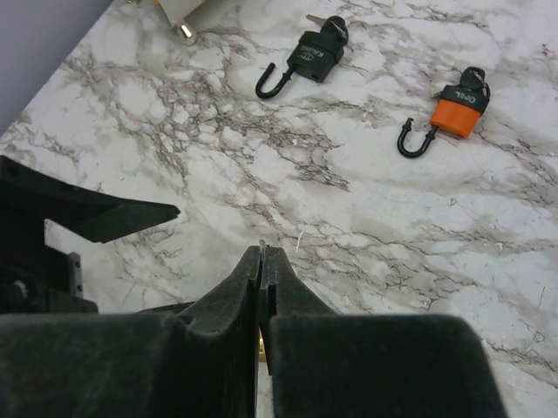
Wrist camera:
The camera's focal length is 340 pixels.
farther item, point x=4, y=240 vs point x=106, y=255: point x=106, y=255
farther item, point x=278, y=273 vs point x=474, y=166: point x=474, y=166
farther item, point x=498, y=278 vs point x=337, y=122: point x=337, y=122
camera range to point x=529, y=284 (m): 0.302
